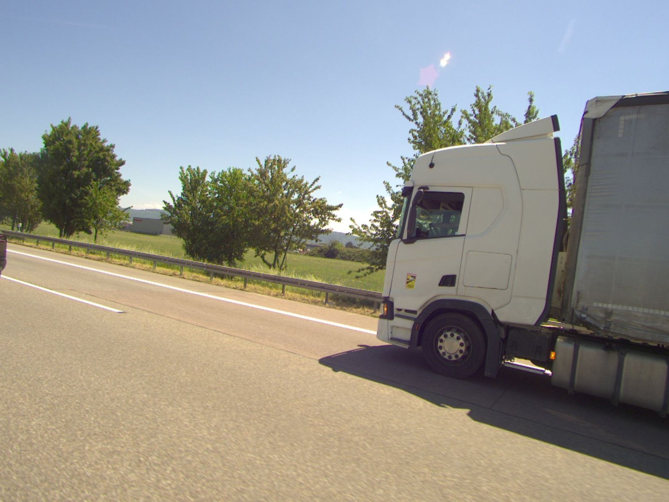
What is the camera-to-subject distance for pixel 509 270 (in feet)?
19.9

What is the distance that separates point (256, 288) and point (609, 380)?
47.1 ft

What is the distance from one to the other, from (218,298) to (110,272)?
20.1 feet

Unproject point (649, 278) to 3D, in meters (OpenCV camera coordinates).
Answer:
(3.94, 0.33, 5.18)

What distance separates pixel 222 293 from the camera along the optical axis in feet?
47.1

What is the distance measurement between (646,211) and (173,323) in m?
7.60

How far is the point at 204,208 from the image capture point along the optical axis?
26.0 meters

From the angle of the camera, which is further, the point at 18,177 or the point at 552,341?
the point at 18,177

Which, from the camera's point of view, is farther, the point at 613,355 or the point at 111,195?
the point at 111,195

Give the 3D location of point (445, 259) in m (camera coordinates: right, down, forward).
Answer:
(1.77, 0.14, 6.56)

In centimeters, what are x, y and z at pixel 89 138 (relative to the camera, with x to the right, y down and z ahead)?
(-2051, -906, 3471)

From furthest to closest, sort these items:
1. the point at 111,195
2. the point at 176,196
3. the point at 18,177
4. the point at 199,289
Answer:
the point at 18,177 → the point at 111,195 → the point at 176,196 → the point at 199,289

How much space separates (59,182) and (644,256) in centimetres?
3817

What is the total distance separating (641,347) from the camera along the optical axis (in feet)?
21.0

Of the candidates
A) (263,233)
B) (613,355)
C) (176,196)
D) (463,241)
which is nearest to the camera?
(613,355)

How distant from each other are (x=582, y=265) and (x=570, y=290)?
0.36 metres

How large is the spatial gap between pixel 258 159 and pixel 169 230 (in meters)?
7.46

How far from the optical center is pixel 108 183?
1397 inches

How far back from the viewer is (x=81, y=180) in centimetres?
3315

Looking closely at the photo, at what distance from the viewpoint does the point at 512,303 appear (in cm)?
601

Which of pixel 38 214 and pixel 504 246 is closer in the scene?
pixel 504 246

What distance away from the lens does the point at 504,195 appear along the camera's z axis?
20.5 feet

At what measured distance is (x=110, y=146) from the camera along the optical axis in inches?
1448
